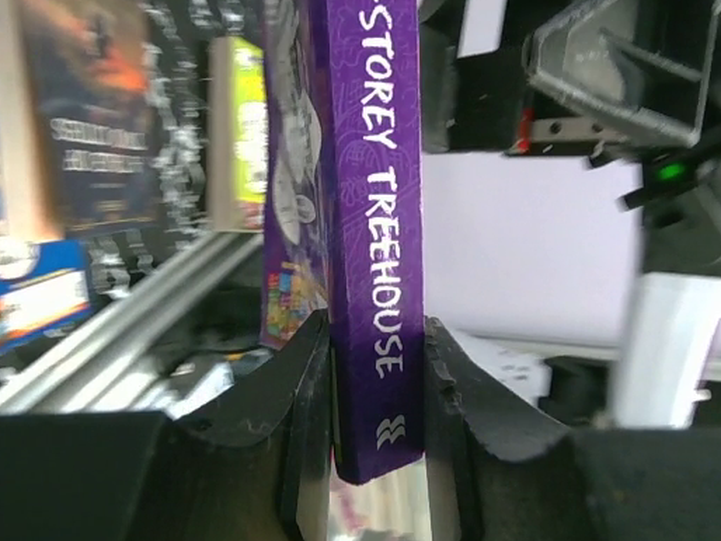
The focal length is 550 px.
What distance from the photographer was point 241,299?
22.47 inches

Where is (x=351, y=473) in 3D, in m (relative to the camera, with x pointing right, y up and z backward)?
(-0.002, -0.047, -0.129)

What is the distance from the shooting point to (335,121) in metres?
0.114

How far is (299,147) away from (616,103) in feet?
0.356

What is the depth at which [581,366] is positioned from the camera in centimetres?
50.1

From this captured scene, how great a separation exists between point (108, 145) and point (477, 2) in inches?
17.39

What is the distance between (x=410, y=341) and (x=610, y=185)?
2.087 feet

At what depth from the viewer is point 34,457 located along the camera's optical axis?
0.110 feet

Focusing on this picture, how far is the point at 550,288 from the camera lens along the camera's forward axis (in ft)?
2.543

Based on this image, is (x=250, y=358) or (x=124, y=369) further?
(x=250, y=358)

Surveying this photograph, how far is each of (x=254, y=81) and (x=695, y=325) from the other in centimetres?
47.2

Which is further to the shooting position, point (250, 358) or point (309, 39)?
point (250, 358)

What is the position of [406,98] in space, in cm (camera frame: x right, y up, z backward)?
(1.0, 3.8, -11.8)

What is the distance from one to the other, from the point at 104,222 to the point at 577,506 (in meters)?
0.413

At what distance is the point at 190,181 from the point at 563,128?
0.400m

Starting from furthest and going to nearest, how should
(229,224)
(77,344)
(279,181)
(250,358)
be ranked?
1. (250,358)
2. (229,224)
3. (77,344)
4. (279,181)

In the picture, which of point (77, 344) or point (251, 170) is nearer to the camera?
point (77, 344)

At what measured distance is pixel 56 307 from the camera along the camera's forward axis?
1.256ft

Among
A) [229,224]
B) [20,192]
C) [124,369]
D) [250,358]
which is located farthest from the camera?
[250,358]

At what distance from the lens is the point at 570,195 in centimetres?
69.9

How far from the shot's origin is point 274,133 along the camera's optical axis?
0.165 metres

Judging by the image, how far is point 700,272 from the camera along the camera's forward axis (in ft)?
1.060

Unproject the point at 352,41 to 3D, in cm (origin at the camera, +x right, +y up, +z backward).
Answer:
(-0.2, 4.7, -11.1)
